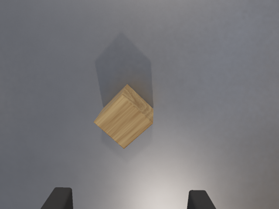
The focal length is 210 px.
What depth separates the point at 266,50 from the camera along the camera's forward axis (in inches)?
6.55

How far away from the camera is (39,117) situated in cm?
20.2

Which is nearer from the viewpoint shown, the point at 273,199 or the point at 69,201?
the point at 69,201

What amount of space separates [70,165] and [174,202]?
11.8 centimetres

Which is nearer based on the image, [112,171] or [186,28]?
[186,28]

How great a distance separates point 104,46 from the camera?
0.574ft

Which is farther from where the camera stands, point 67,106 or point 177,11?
point 67,106

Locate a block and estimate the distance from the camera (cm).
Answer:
(125, 116), 15.9 cm

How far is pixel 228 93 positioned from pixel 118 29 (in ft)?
0.36

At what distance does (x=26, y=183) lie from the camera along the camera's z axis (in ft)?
0.76

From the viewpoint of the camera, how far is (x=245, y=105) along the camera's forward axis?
0.600 feet

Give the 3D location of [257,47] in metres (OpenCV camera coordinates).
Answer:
(0.094, -0.045, 0.166)

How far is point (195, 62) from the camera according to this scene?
17.4cm

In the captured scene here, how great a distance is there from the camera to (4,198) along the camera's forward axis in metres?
0.24

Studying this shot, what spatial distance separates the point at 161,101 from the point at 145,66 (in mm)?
35

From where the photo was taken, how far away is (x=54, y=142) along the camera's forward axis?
211mm

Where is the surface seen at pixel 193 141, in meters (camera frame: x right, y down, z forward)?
(0.051, 0.036, 0.198)

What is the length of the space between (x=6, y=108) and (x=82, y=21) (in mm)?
114
